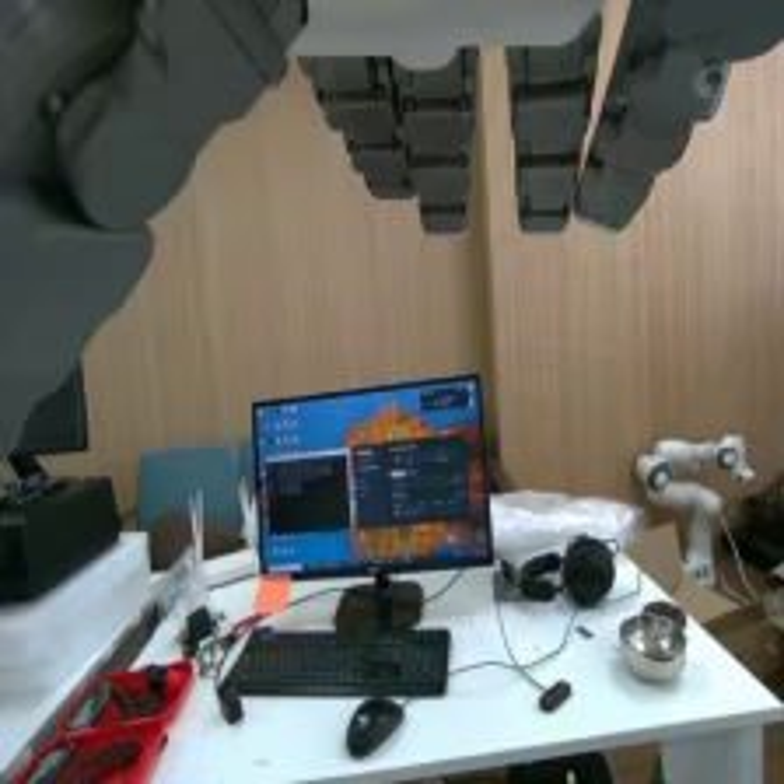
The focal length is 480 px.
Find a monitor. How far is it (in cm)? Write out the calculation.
Pixel: (379, 484)
Opposite edges: (260, 502), (484, 486)
Size in the image = √((484 - 260)² + (502 - 486)²) = 225 px
True size ≈ 52.8 cm
Distance from the camera = focal length × true size / size in the image = 480 × 52.8 / 225 = 112.6 cm
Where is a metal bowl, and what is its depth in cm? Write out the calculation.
Pixel: (652, 645)
Opposite edges: (621, 647), (684, 647)
Size in the image = 684 - 621 = 63 px
True size ≈ 10.7 cm
Distance from the camera = focal length × true size / size in the image = 480 × 10.7 / 63 = 81.5 cm
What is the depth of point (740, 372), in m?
2.770
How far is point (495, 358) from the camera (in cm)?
263.3
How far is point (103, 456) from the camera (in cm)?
279.4
